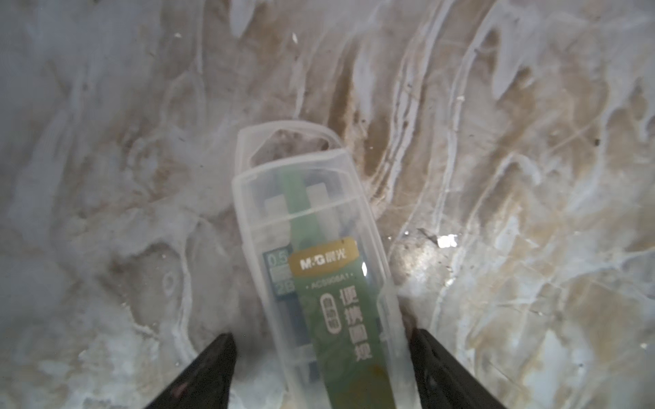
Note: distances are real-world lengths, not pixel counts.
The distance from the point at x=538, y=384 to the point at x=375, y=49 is 14.9 cm.
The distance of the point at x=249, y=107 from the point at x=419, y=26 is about 6.5 cm.
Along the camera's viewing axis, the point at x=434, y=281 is 9.4 cm out.
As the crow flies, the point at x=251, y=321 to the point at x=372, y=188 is 7.0 cm.
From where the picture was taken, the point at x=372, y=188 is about 8.8 cm away.
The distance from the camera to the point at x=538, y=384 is 10.3 cm.
